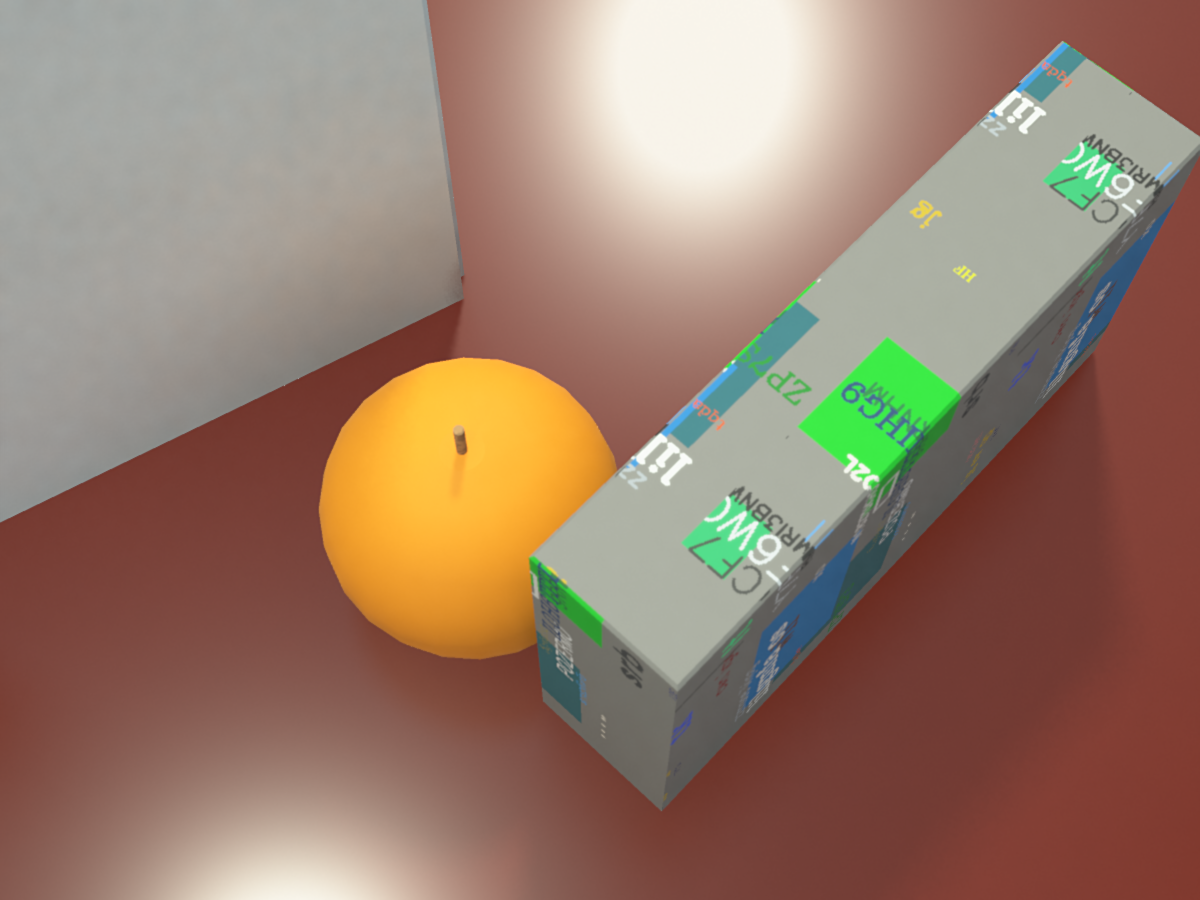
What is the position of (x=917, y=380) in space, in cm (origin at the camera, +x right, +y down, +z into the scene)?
(6.4, -1.4, 36.0)

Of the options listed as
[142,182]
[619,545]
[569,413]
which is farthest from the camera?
[569,413]

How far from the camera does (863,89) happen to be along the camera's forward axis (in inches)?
20.02

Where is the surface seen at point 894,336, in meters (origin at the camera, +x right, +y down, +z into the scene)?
(0.060, -0.023, 0.364)

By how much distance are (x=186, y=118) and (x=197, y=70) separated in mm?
14

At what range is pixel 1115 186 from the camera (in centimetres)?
37.9

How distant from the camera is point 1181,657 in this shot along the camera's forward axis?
438 mm

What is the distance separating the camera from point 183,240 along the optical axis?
39.3 centimetres

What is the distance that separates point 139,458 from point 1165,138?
0.262 meters

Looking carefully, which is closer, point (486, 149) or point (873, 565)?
point (873, 565)

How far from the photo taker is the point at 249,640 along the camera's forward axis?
440 millimetres

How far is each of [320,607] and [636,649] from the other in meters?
0.132

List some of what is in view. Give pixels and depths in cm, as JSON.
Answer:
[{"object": "box", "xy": [850, 423], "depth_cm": 35.6}]

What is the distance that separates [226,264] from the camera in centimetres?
41.0

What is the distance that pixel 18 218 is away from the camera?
359 mm

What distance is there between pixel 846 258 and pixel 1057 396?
0.121 metres

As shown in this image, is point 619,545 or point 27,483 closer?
point 619,545

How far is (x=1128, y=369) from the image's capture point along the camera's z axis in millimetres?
471
